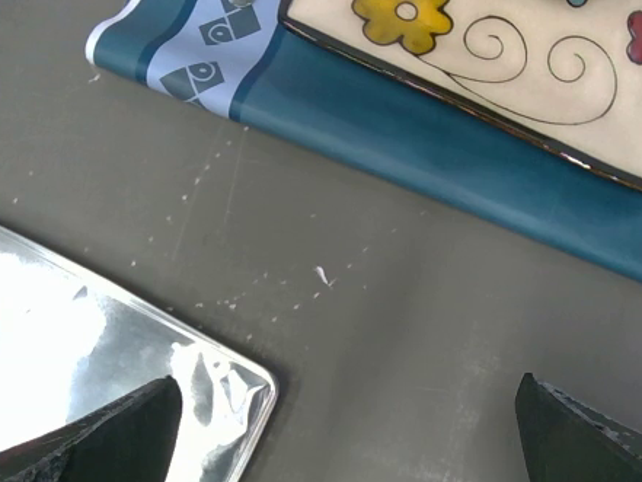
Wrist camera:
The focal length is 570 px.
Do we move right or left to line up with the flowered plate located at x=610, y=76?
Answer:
Right.
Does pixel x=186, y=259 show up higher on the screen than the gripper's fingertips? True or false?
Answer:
True.
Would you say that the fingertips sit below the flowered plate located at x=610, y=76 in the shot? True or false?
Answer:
True.
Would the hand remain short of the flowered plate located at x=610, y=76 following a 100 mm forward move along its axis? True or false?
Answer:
True.
